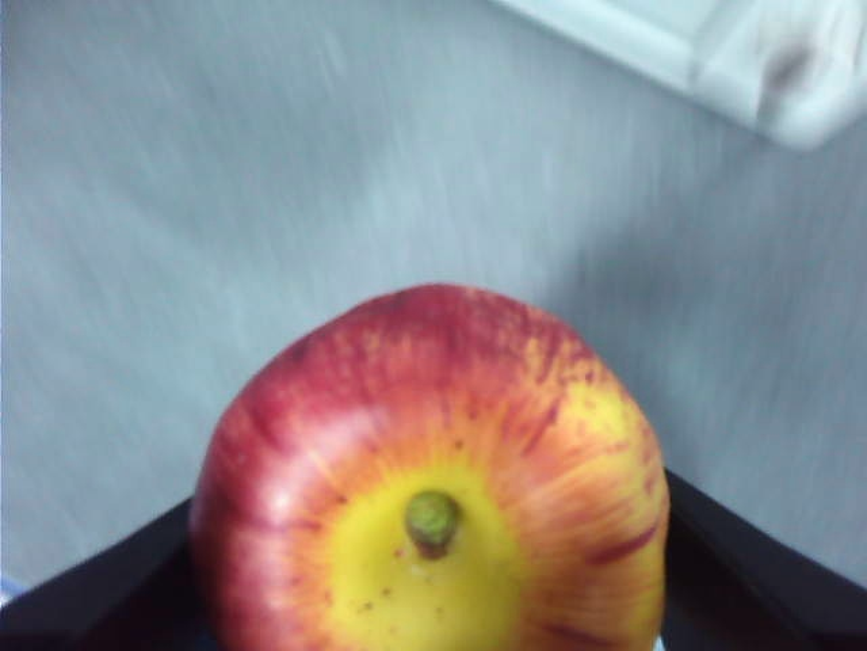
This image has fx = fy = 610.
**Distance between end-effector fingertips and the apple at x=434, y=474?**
2.0 in

